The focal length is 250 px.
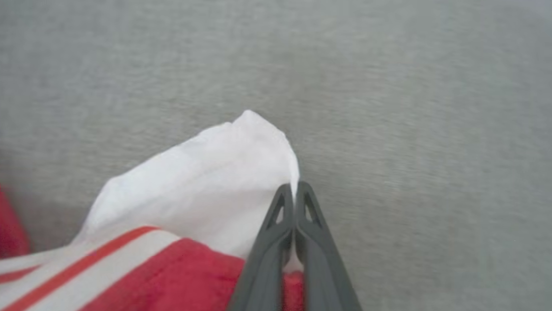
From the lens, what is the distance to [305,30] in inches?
6.74

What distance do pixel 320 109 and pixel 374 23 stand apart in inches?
3.61

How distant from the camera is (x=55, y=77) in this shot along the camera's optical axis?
0.469 ft

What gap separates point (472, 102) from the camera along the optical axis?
17.4 cm

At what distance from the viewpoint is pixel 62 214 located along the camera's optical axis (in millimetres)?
126

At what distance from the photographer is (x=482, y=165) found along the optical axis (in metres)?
0.161

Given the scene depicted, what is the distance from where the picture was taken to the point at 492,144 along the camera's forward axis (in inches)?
6.59

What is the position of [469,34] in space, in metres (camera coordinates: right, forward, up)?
(0.163, 0.193, 0.102)

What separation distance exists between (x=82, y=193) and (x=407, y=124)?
193 mm

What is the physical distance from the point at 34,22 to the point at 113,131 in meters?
0.099

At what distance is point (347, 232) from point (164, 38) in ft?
0.533

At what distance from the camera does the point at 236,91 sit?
0.493 feet

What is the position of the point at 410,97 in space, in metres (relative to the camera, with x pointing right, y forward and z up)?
(0.094, 0.167, 0.041)

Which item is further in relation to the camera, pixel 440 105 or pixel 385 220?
pixel 440 105

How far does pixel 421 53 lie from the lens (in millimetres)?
180

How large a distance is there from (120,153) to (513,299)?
9.75 inches

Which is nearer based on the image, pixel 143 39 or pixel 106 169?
pixel 106 169

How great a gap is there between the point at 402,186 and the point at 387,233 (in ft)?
0.100

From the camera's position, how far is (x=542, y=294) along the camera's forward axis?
0.146 m

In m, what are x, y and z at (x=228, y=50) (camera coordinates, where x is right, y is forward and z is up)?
(-0.031, 0.159, 0.068)

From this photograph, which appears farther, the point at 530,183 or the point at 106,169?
the point at 530,183
